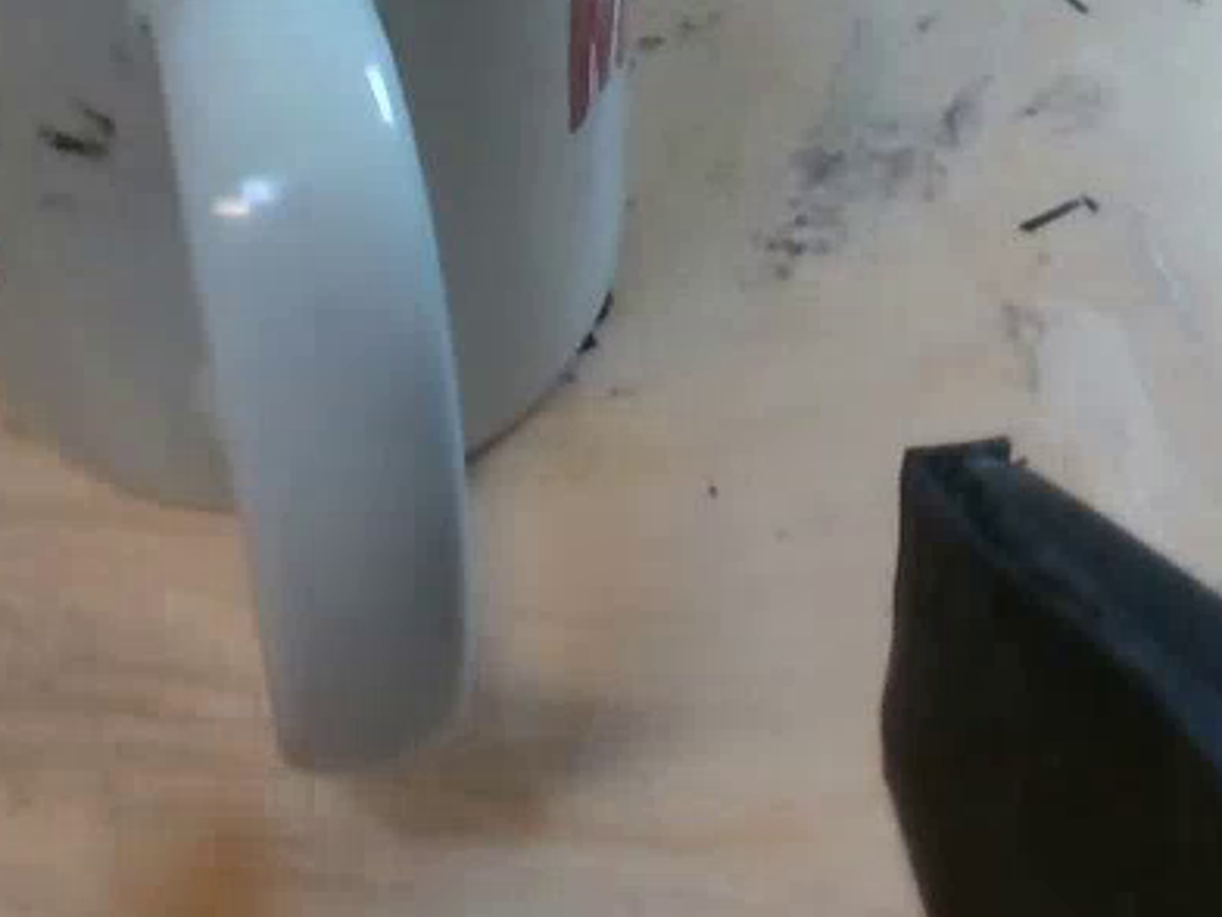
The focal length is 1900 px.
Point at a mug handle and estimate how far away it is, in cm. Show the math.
Pixel: (319, 279)
Opposite edges: (209, 353), (444, 307)
Span in the image = √((444 − 209)² + (353 − 307)²) = 239 px
Real span ≈ 1.7 cm
Depth = focal length × real span ÷ span in the image = 1900 × 1.7 ÷ 239 = 13.5 cm
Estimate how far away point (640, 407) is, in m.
0.210
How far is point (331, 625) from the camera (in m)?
0.141
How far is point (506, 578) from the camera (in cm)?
19.8
